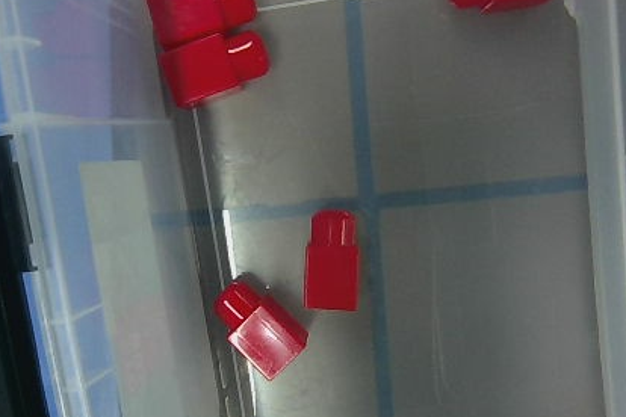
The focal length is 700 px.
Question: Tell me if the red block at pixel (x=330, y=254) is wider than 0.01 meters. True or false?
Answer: True.

